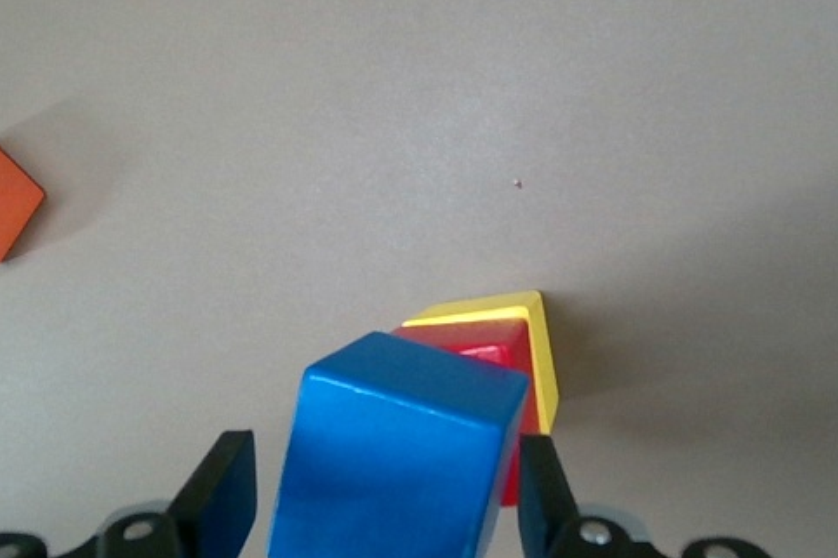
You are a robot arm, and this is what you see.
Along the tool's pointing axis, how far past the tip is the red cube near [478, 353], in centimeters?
Around 3.3 centimeters
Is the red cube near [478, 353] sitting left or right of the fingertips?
Right
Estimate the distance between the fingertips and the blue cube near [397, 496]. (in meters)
Around 0.015 meters
